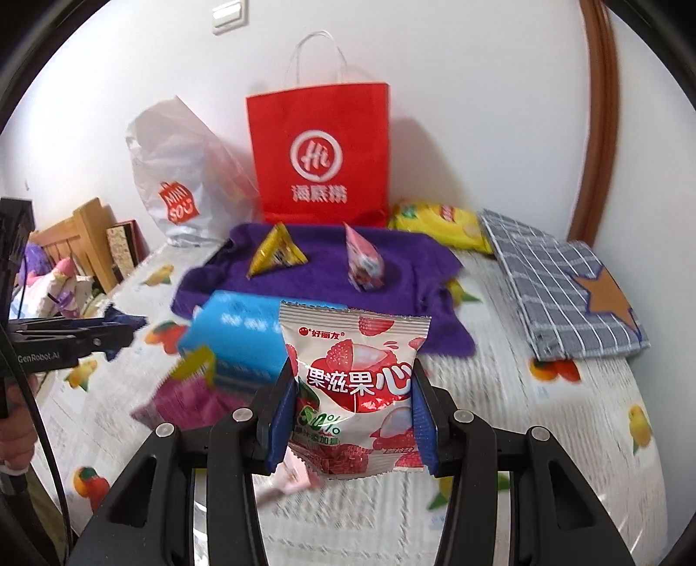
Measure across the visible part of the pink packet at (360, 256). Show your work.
Real size ≈ 4.1 cm
Edges: (347, 258), (380, 255)
Apparent size = √((380 − 347)² + (258 − 255)²) = 33 px
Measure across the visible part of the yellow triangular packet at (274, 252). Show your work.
Real size ≈ 5.4 cm
Edges: (269, 232), (278, 268)
Apparent size = √((278 − 269)² + (268 − 232)²) = 37 px
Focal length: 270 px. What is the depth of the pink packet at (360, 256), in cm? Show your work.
Depth = focal length × real size / apparent size = 270 × 4.1 / 33 = 33.5 cm
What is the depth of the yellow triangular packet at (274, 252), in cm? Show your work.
Depth = focal length × real size / apparent size = 270 × 5.4 / 37 = 39.4 cm
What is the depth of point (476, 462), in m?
0.055
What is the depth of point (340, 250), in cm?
42.8
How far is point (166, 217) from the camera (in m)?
0.432
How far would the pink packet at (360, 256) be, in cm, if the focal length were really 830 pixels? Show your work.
Depth = focal length × real size / apparent size = 830 × 4.1 / 33 = 103.1 cm
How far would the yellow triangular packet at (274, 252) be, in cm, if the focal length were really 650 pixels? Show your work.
Depth = focal length × real size / apparent size = 650 × 5.4 / 37 = 94.9 cm
